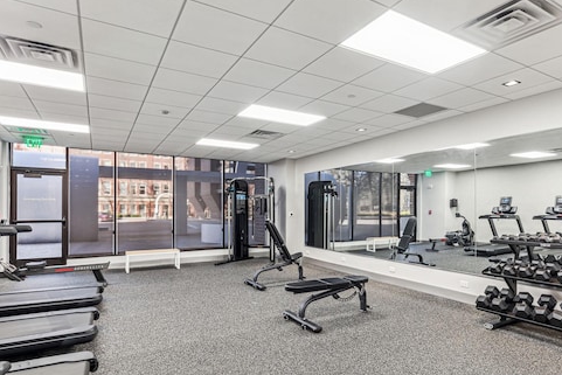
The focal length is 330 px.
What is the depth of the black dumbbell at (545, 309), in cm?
354.7
